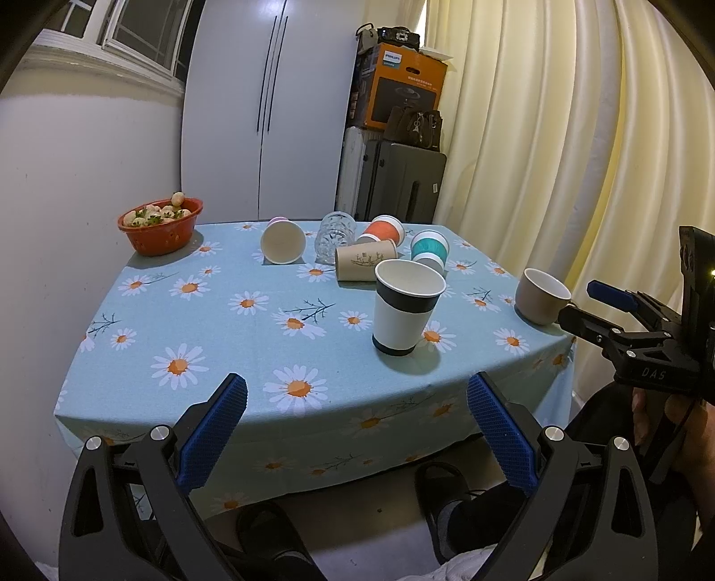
How far apart, point to point, are the orange-sleeved cup at pixel (384, 232) and the pink-based cup at pixel (282, 241) in millimeters? A rough figure will do. Reply in plain English. Taking depth into account, the orange-sleeved cup at pixel (384, 232) and the pink-based cup at pixel (282, 241) are 183 mm apart.
What's the actual width across the pink-based cup at pixel (282, 241) in millimeters? A rough figure will do. Reply in plain English. The span of the pink-based cup at pixel (282, 241) from edge to edge is 76 mm.
Determine the distance from the teal-sleeved cup at pixel (428, 250) to the blue daisy cloth at pixel (223, 321). [millimeters] A rough figure will do. Reply in plain English. As the crow flies, the teal-sleeved cup at pixel (428, 250) to the blue daisy cloth is 330 mm.
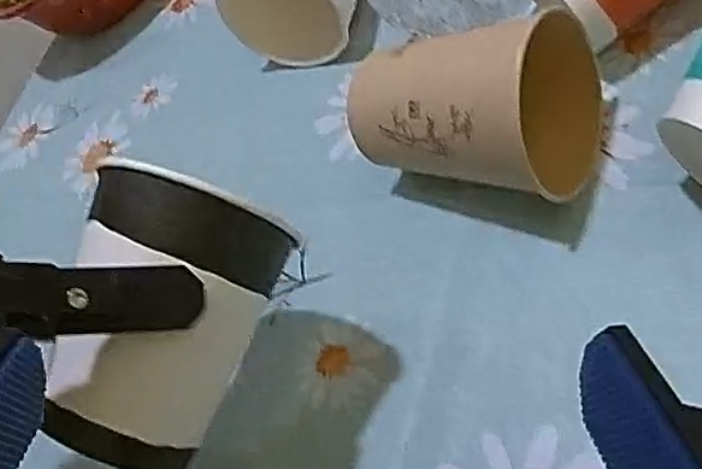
What's the actual width across the brown cup in millimeters? A rough figure will do. Reply in plain English. The span of the brown cup from edge to edge is 57 mm.
